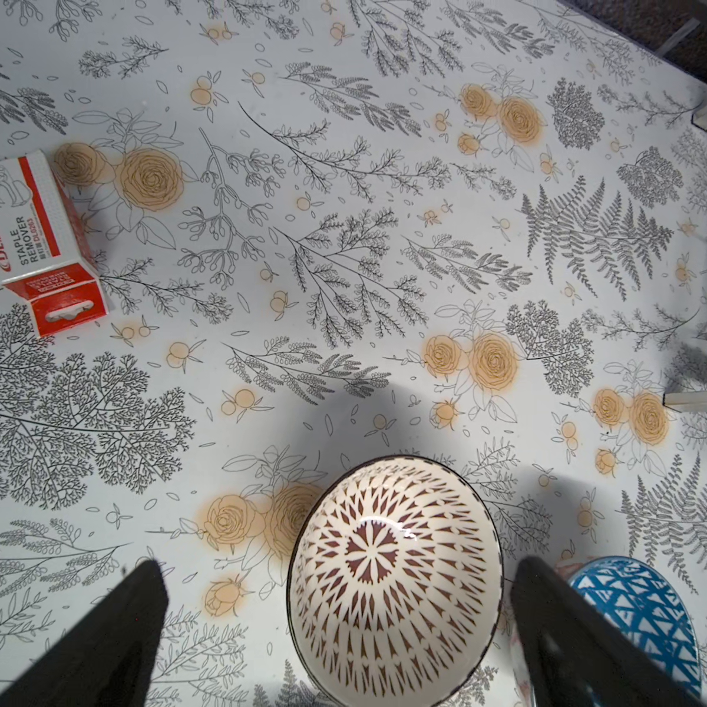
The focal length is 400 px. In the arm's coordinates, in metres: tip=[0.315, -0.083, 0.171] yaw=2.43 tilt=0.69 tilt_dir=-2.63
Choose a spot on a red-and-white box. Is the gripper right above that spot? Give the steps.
Red-and-white box: at (29, 224)
Where the gripper would land: (266, 485)
Error right in the picture ≈ -0.127 m
Error up in the picture ≈ 0.128 m
Picture right, in the arm's axes = (cos(yaw), sin(yaw)) = (cos(2.43), sin(2.43)) = (-0.757, 0.653)
Picture up, in the arm's axes = (-sin(yaw), cos(yaw)) = (-0.653, -0.757)
Move = error right * picture right + error up * picture up = -0.127 * (-0.757, 0.653) + 0.128 * (-0.653, -0.757) = (0.013, -0.180) m
Goal = tip + move = (0.315, -0.083) + (0.013, -0.180) = (0.328, -0.263) m
Distance to move = sqrt(0.013^2 + (-0.180)^2) = 0.180 m
Lined up (within 0.02 m)? 0.180 >= 0.02, so no
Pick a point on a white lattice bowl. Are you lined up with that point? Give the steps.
White lattice bowl: at (394, 580)
Where the gripper would land: (266, 485)
Error right in the picture ≈ 0.076 m
Error up in the picture ≈ -0.053 m
Picture right, in the arm's axes = (cos(yaw), sin(yaw)) = (cos(2.43), sin(2.43)) = (-0.757, 0.653)
Picture up, in the arm's axes = (-sin(yaw), cos(yaw)) = (-0.653, -0.757)
Move = error right * picture right + error up * picture up = 0.076 * (-0.757, 0.653) + (-0.053) * (-0.653, -0.757) = (-0.023, 0.090) m
Goal = tip + move = (0.315, -0.083) + (-0.023, 0.090) = (0.292, 0.007) m
Distance to move = sqrt((-0.023)^2 + 0.090^2) = 0.093 m
Lined up (within 0.02 m)? 0.093 >= 0.02, so no
